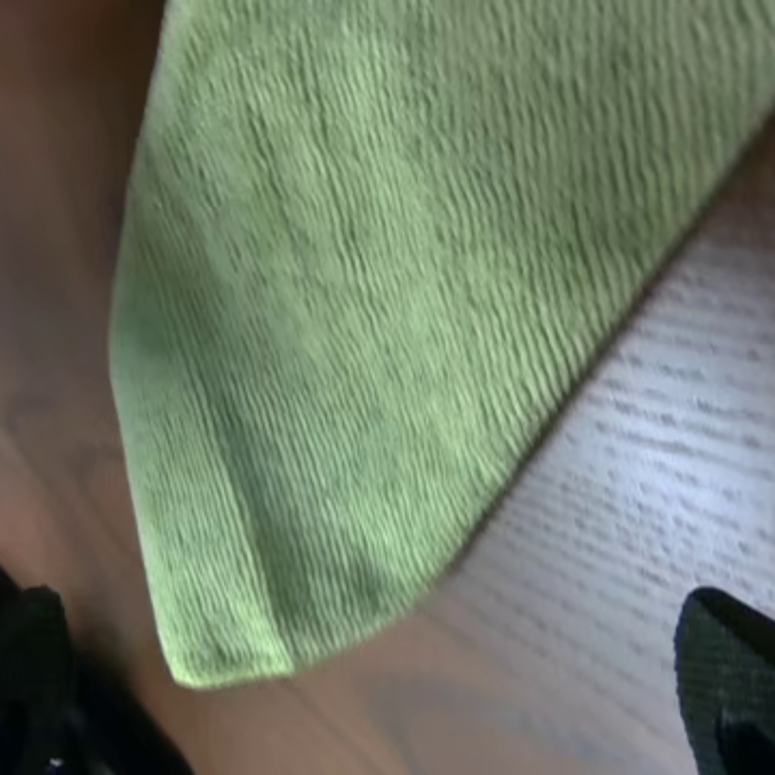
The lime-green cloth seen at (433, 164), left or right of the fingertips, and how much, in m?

right: 0.012m

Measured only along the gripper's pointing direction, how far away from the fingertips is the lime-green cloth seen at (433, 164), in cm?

5.0cm

